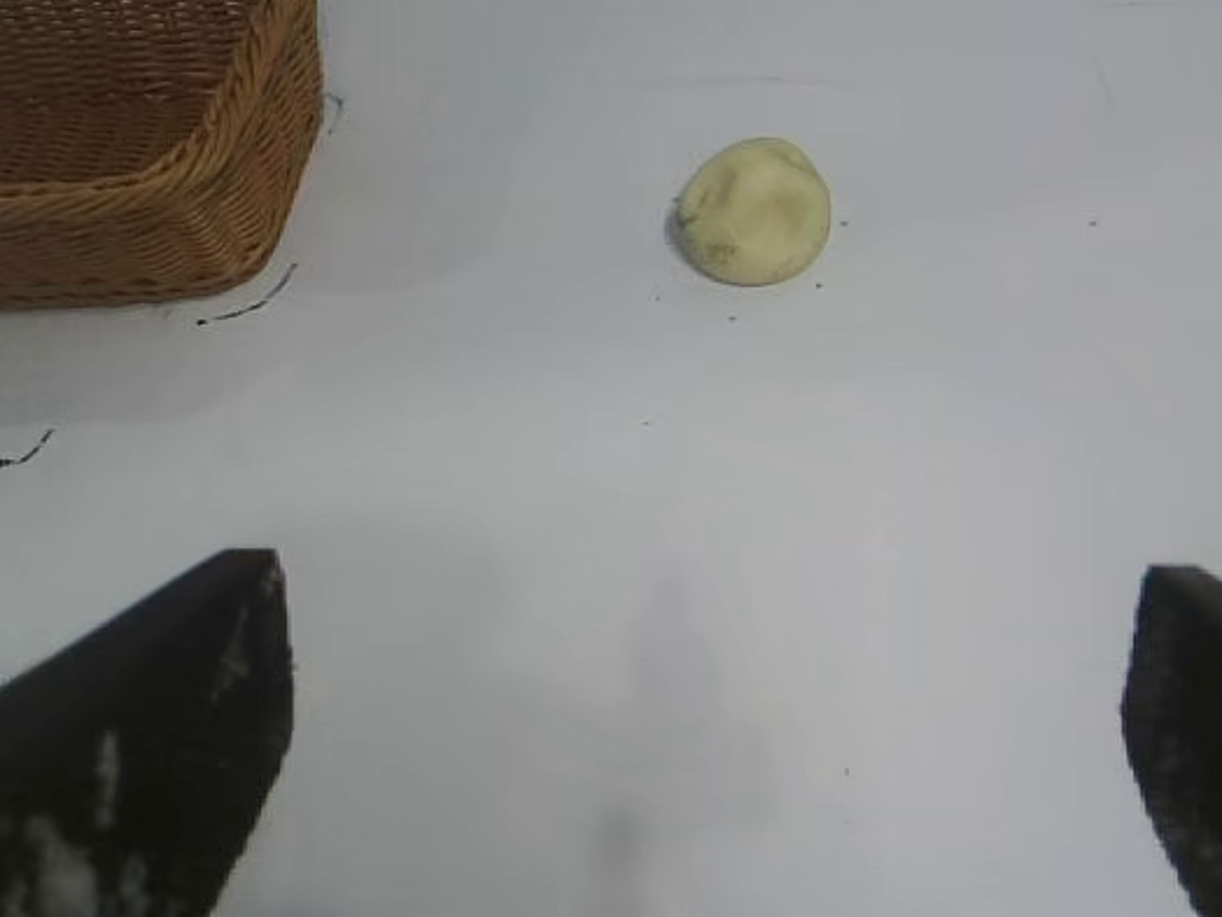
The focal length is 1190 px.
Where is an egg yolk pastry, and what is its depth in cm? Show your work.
Location: (752, 211)
Endpoints: (670, 212), (831, 212)
Size in the image = 831 − 670 = 161 px
Actual size ≈ 6.7 cm
Distance from the camera = focal length × actual size ÷ size in the image = 1190 × 6.7 ÷ 161 = 49.5 cm
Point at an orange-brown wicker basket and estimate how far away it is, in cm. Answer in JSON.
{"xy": [99, 218], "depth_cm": 44.6}
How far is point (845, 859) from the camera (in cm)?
34.4
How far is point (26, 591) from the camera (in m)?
0.43
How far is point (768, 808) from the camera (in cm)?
35.6
